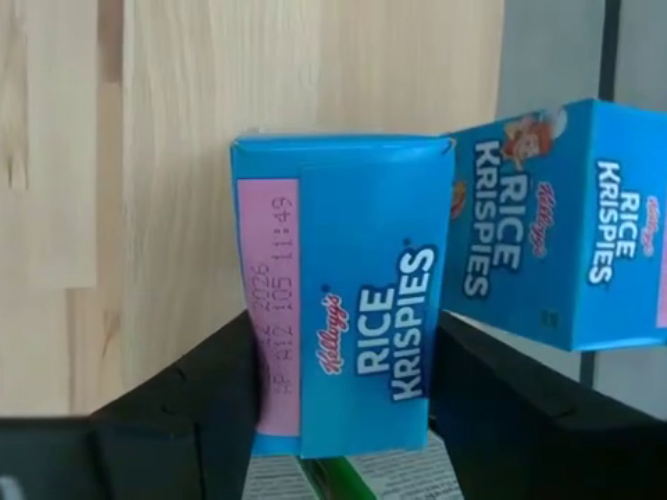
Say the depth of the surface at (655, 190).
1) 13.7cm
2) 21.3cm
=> 1) 13.7cm
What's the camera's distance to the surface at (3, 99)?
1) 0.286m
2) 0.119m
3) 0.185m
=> 1) 0.286m
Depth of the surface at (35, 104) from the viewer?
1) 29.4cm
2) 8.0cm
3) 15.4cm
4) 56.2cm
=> 1) 29.4cm
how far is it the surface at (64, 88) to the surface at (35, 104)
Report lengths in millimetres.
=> 23mm
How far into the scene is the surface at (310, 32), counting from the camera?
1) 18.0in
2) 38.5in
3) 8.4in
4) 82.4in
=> 3) 8.4in
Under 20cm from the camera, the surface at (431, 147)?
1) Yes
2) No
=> 1) Yes
